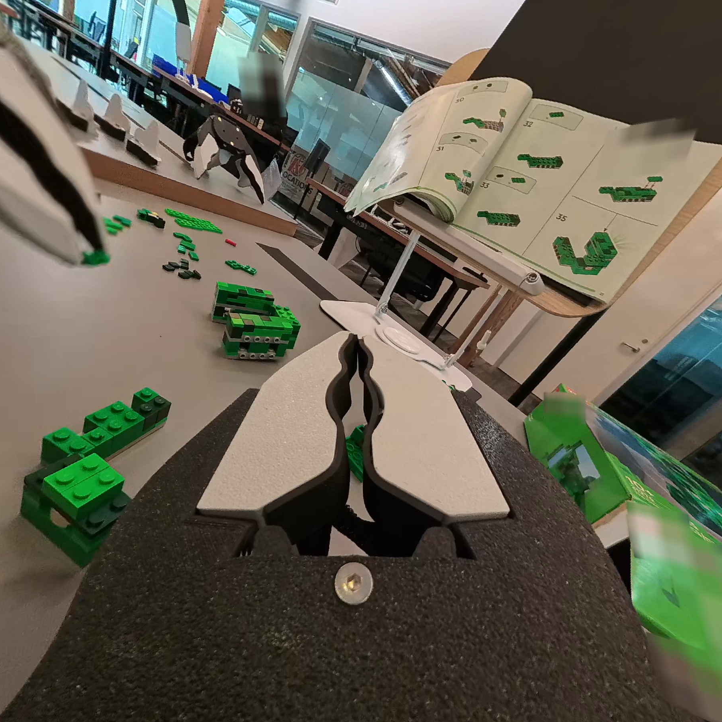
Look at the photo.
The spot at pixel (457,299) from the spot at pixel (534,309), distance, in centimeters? 80.3 centimeters.
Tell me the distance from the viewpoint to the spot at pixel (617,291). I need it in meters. 0.321 meters.
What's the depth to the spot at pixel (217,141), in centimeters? 61.0 centimeters.
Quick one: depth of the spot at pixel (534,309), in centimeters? 338.1 centimeters.
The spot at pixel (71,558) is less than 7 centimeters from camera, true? No.
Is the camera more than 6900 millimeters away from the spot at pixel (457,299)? No.
